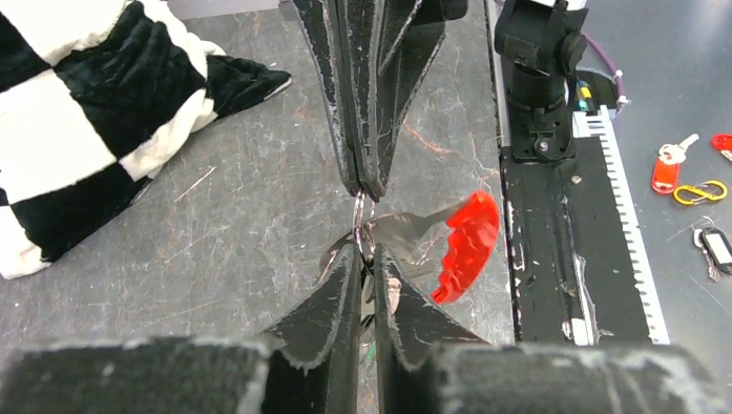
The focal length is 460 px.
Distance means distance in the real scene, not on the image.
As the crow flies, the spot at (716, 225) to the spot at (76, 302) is 0.70 m.
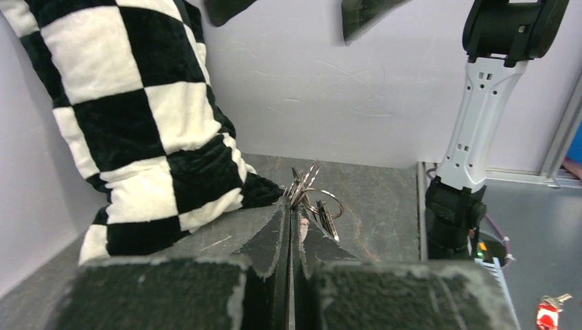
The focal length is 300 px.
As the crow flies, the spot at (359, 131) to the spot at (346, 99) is 0.10 m.
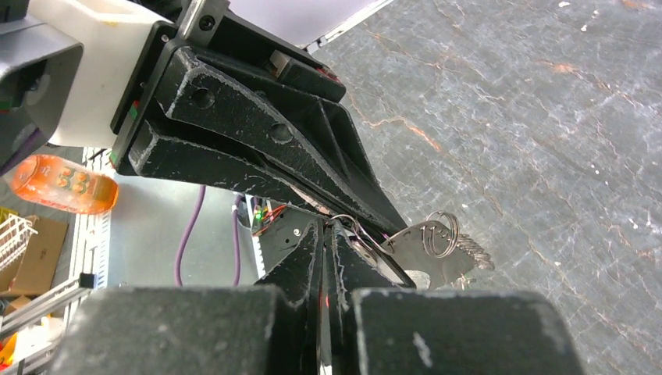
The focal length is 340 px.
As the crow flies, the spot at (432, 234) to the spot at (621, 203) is 0.28 m.
